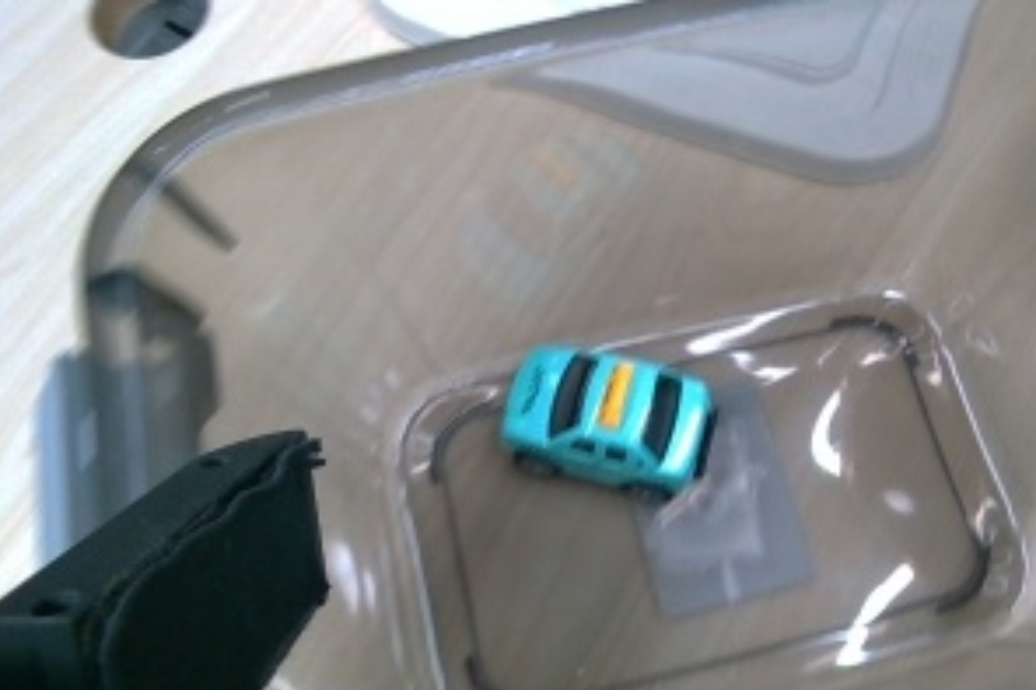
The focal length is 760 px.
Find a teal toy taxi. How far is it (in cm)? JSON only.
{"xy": [610, 415], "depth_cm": 23.5}
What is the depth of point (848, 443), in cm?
26.1
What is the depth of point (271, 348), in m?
0.271
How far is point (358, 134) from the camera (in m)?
0.298
